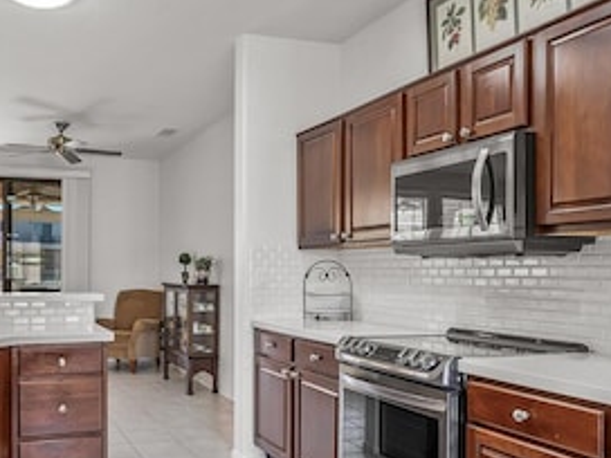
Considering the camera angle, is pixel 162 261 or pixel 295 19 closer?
pixel 295 19

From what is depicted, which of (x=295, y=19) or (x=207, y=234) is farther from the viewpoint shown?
(x=207, y=234)

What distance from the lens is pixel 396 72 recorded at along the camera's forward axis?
3931 mm

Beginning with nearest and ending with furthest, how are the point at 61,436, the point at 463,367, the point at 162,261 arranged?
the point at 463,367, the point at 61,436, the point at 162,261

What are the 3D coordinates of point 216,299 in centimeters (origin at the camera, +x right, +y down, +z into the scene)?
(-91, 71, 645)

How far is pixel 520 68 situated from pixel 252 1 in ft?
5.45

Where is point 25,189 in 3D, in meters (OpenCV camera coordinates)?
(-3.63, -0.51, 8.04)

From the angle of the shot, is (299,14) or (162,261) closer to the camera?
(299,14)

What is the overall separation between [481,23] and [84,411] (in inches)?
105

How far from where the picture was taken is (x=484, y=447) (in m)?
2.32

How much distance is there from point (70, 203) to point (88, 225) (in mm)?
370

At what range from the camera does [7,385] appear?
2.90m

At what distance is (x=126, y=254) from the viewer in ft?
27.9

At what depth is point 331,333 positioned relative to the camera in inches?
133

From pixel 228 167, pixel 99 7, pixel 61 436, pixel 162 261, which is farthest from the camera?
pixel 162 261

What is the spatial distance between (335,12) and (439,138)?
50.9 inches

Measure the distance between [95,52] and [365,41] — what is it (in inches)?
72.0

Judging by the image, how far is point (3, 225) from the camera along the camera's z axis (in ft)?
25.9

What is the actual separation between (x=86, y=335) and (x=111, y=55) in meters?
2.27

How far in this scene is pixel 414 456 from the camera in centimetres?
261

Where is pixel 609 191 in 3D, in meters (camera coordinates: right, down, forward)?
(0.96, -0.11, 2.32)

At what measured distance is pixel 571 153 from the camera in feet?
8.08

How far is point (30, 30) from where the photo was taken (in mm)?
3985
